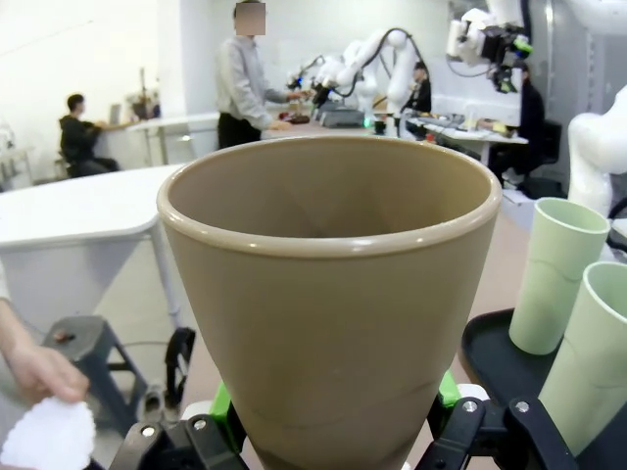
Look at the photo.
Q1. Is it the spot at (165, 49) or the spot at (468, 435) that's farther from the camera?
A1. The spot at (165, 49)

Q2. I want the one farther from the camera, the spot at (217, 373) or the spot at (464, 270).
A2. The spot at (217, 373)

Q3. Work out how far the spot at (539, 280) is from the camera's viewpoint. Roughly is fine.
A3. 30 centimetres

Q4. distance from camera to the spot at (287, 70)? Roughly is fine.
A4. 433 centimetres

